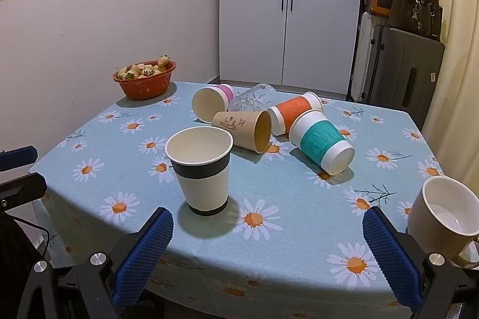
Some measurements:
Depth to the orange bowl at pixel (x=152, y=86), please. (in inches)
21.7in
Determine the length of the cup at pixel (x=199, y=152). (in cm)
10.4cm
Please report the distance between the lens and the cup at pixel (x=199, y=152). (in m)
0.274m
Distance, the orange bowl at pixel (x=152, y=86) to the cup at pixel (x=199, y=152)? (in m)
0.385m
